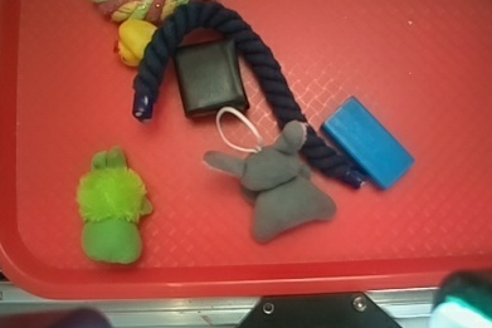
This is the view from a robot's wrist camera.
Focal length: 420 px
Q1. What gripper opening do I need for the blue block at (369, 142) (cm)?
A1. Edge to edge, the blue block at (369, 142) spans 3.0 cm.

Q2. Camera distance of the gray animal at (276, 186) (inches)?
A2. The camera sees the gray animal at (276, 186) at a depth of 9.9 in.

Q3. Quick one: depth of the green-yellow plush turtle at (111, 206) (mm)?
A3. The estimated depth of the green-yellow plush turtle at (111, 206) from the camera is 248 mm.

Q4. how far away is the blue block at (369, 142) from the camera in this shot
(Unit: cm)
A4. Relative to the camera, the blue block at (369, 142) sits at a depth of 27.2 cm.

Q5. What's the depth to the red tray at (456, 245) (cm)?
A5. Seen from the camera, the red tray at (456, 245) lies at a depth of 28.5 cm.

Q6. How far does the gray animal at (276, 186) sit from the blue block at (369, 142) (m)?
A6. The Euclidean distance from the blue block at (369, 142) to the gray animal at (276, 186) measures 0.070 m.

